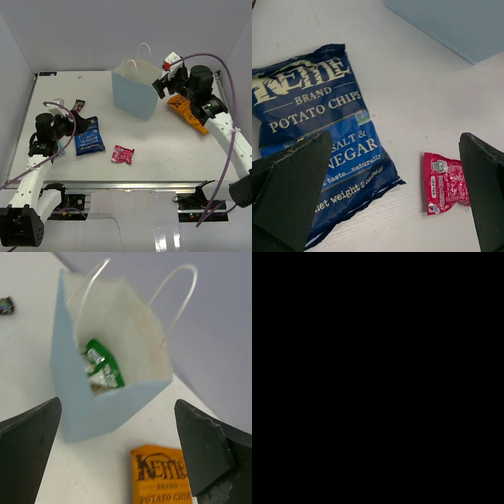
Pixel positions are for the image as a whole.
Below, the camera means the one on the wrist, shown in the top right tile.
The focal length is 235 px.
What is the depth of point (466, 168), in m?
0.133
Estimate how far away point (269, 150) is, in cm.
23.8
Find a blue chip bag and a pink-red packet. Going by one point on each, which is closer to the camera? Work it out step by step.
Blue chip bag: pixel (344, 126), depth ≈ 26.8 cm
Pink-red packet: pixel (446, 183), depth ≈ 35.7 cm
Compare the depths: 26.8 < 35.7
Closer to the camera: blue chip bag
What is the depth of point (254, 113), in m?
0.228
